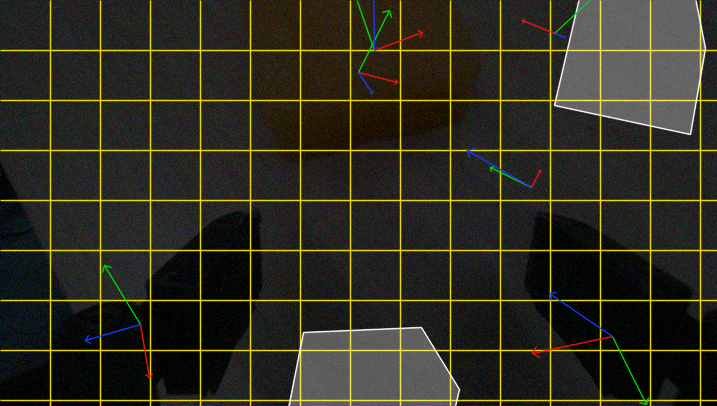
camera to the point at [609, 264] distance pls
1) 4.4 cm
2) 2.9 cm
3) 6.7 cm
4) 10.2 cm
3
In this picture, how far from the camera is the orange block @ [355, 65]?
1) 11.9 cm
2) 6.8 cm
1
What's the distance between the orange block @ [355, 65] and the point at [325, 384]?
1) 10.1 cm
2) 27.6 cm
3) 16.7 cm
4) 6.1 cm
1
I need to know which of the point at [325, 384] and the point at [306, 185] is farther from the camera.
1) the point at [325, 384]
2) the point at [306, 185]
2
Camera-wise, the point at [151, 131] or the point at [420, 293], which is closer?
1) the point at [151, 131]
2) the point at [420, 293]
2
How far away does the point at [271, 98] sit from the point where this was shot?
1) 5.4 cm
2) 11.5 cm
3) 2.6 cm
2
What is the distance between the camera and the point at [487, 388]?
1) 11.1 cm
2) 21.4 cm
1
